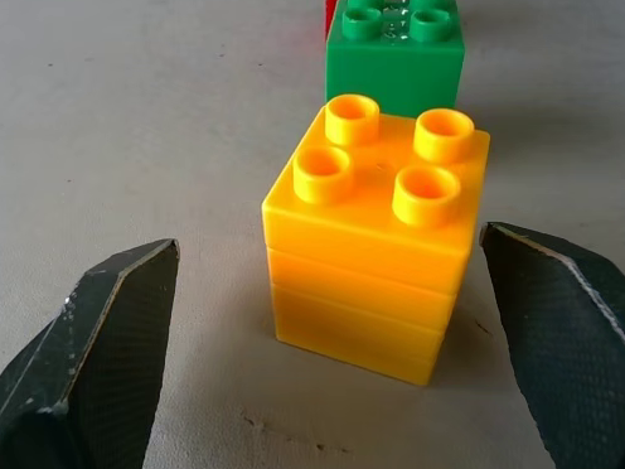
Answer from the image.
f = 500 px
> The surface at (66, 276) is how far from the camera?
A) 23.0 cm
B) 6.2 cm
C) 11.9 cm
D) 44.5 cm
C)
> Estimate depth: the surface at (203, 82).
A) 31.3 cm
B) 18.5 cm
B)
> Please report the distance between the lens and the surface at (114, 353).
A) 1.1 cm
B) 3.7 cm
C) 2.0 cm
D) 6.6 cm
D)
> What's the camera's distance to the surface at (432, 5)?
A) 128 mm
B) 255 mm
A)
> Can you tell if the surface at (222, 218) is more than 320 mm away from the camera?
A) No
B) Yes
A)
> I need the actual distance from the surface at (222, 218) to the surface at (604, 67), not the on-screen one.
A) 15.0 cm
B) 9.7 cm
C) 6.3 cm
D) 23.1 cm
A)
